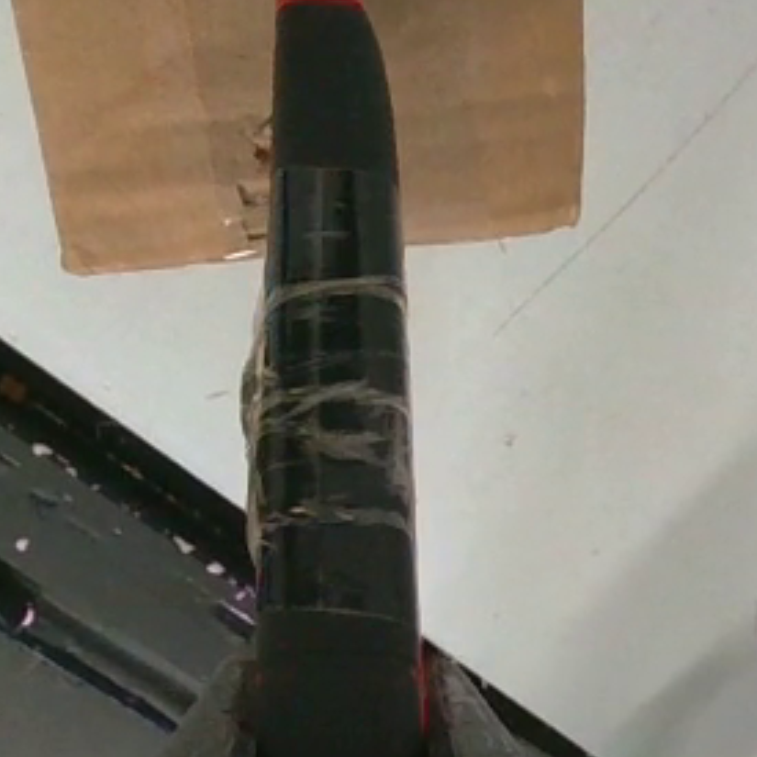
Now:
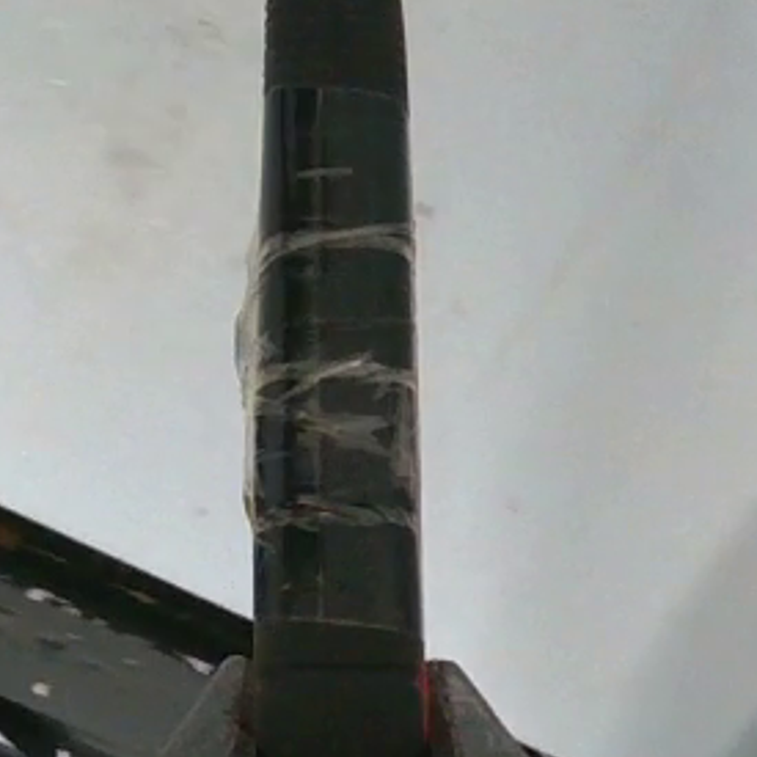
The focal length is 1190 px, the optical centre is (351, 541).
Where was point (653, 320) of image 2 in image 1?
[672, 292]
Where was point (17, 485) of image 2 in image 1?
[43, 338]
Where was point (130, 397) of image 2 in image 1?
[175, 271]
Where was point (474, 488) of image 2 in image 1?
[478, 419]
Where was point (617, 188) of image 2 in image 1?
[669, 163]
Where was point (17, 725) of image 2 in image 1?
out of view
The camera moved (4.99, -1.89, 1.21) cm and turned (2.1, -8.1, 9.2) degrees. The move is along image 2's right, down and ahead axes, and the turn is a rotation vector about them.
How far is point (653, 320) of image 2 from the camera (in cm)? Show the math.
Same point in image 1: (672, 292)
Lens distortion: small
With the camera's turn undone = (672, 292) rotated by (-2.1, 8.1, -9.2) degrees = (813, 263)
Disparity in x = 813 − 653 = 160 px
Pixels from centre = 813 − 351 = 462 px
Depth = (focal length × move right − pixels from centre × move ahead) / disparity = (1190 × 4.99 − 462 × 1.21) / 160 = (5938.1 − 559.02) / 160 = 5379.08 / 160 = 33.6 cm
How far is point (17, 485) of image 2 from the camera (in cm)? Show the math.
Same point in image 1: (43, 338)
Lens distortion: small
With the camera's turn undone = (43, 338) rotated by (-2.1, 8.1, -9.2) degrees = (194, 424)
Disparity in x = 194 − 17 = 177 px
Pixels from centre = 194 − 351 = -157 px
Depth = (focal length × move right − pixels from centre × move ahead) / disparity = (1190 × 4.99 − (-157) × 1.21) / 177 = (5938.1 − (-189.97)) / 177 = 6128.07 / 177 = 34.6 cm
